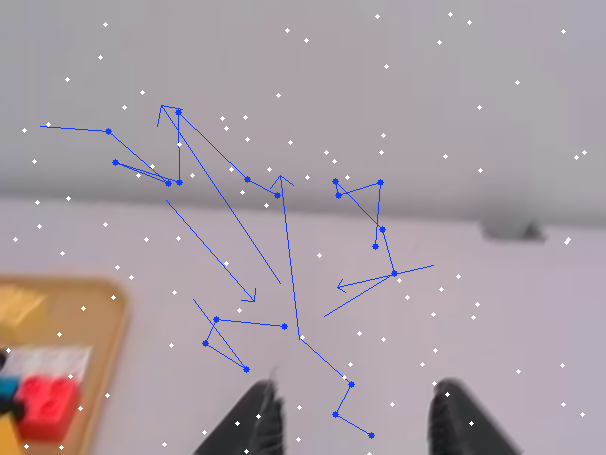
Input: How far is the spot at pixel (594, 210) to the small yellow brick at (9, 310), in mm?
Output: 572 mm.
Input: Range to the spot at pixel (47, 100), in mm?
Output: 560 mm.
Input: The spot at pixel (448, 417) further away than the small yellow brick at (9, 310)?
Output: No.
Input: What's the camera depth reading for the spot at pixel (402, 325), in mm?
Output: 471 mm.
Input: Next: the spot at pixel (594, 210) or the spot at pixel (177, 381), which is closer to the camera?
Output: The spot at pixel (177, 381).
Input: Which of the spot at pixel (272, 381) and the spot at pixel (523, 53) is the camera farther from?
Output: The spot at pixel (523, 53).
